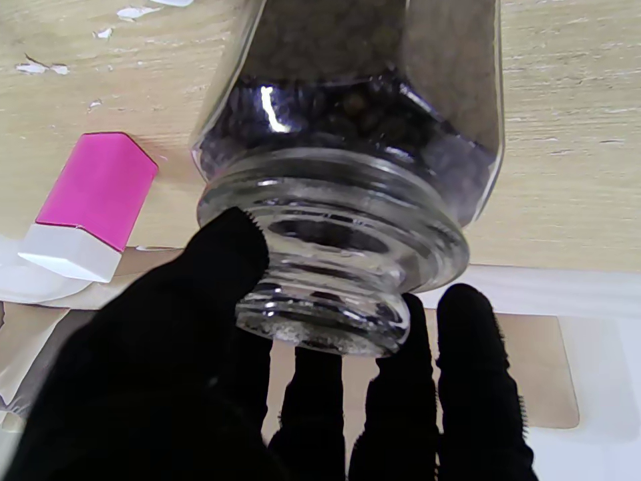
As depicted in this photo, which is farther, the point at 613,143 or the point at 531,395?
the point at 531,395

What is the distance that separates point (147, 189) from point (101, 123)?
0.236 feet

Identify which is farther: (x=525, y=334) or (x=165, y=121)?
(x=525, y=334)

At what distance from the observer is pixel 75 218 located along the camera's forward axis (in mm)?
303

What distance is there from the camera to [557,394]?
0.361 metres

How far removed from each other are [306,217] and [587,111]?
0.738ft

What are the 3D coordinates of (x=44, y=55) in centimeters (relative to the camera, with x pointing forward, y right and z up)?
(26.8, -20.9, 14.0)

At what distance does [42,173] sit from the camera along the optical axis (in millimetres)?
447

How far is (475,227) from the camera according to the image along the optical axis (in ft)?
1.254

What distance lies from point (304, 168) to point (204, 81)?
0.201m

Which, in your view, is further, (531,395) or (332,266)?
(531,395)

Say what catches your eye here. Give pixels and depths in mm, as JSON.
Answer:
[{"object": "jar", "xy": [348, 200], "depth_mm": 104}]

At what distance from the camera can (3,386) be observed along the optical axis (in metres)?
0.638

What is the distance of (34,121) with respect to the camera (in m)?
0.348

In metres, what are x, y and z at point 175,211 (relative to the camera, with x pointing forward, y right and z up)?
(0.479, -0.192, 0.039)

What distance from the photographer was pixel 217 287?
0.074 metres

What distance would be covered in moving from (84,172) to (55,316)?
20.40 inches

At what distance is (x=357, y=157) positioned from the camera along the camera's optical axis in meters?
0.104
